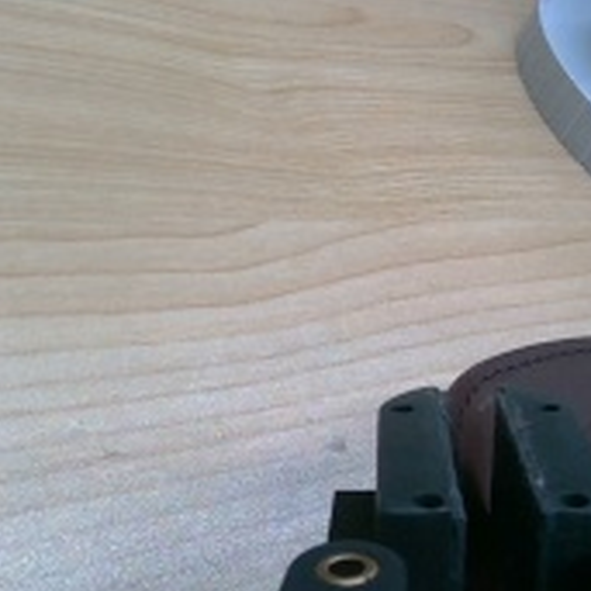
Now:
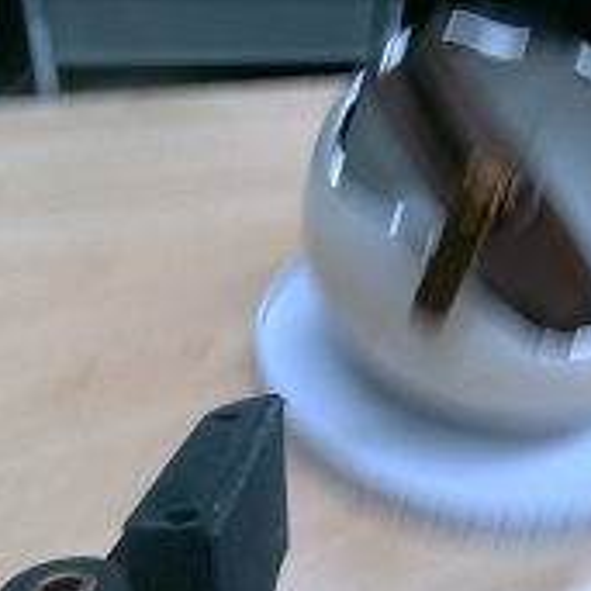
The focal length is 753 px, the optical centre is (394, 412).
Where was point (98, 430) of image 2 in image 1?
[380, 71]
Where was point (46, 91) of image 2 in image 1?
out of view
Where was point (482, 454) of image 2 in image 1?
out of view
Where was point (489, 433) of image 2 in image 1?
out of view
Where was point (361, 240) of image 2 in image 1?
out of view
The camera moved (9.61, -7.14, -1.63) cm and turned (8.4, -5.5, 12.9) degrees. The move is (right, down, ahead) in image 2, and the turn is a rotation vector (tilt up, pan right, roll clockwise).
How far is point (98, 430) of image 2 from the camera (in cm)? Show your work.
In image 1: (380, 71)
Lens distortion: small
Corrected for the turn = (380, 71) rotated by (-8.4, 5.5, -12.9) degrees = (391, 199)
Shift in x = 391 - 98 = 293 px
Pixels from centre = 391 - 394 = -3 px
Depth = (focal length * move right - pixels from centre * move ahead) / shift = (753 * 9.61 - (-3) * (-1.63)) / 293 = (7236.33 - 4.89) / 293 = 7231.44 / 293 = 24.7 cm
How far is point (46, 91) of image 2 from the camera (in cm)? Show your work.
In image 1: out of view, so can't triangulate
Depth: about 148.8 cm
